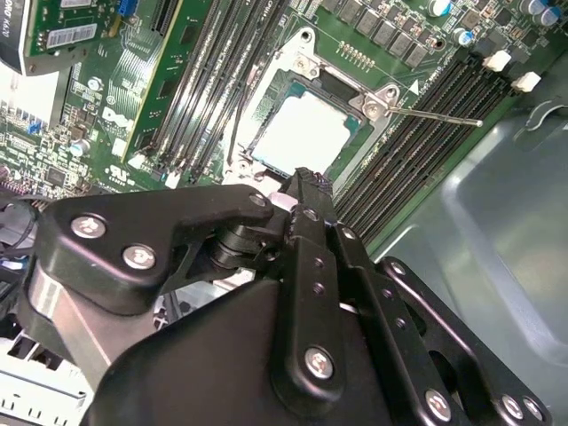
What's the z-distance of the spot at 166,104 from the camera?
I'd estimate 0.197m.
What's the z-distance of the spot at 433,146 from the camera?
I'd estimate 0.209m.
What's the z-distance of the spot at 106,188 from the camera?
I'd estimate 0.243m.
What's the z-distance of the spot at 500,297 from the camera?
I'd estimate 0.152m.
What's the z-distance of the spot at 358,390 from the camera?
I'd estimate 0.069m.
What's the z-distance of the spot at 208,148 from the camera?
I'd estimate 0.221m.
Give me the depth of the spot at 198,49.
Approximately 0.187m.
